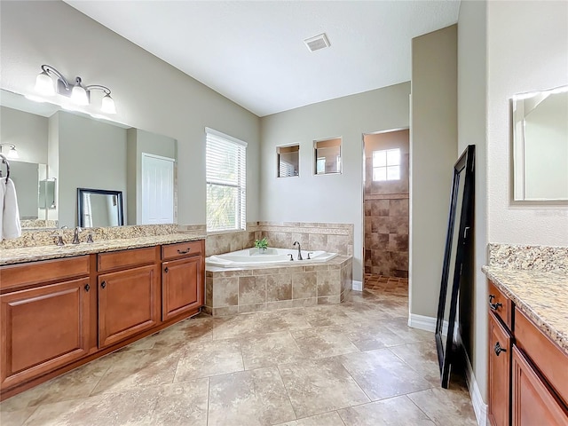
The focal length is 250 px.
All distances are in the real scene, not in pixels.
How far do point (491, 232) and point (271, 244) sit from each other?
3545 mm

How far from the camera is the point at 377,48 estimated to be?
2727 mm

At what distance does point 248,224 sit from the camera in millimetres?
4449

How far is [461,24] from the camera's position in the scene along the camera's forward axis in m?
2.08

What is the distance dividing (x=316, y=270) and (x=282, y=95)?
2.72 metres

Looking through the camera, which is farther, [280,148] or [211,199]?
[280,148]

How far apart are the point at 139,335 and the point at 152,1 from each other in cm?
296

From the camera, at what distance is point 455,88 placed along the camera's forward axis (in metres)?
2.36

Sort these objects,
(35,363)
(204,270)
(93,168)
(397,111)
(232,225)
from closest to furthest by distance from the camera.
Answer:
1. (35,363)
2. (93,168)
3. (204,270)
4. (397,111)
5. (232,225)

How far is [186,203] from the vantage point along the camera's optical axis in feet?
10.9

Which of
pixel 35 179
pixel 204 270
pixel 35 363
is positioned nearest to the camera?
pixel 35 363

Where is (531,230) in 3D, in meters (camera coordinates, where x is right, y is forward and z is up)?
(1.23, 1.23, -0.09)

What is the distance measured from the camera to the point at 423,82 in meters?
2.51

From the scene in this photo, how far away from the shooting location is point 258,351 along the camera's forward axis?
2113mm

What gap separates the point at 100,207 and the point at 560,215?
3.37 metres

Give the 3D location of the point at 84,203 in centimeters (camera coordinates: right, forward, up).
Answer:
(-187, 230, 9)

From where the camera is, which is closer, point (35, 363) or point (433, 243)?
point (35, 363)

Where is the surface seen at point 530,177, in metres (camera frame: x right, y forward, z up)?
(1.25, 1.24, 0.18)

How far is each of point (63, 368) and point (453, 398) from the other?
8.75 feet

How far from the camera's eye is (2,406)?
1.49 meters

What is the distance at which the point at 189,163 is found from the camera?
3361 millimetres

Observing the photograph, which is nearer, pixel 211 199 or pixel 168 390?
pixel 168 390

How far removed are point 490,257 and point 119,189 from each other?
10.3ft
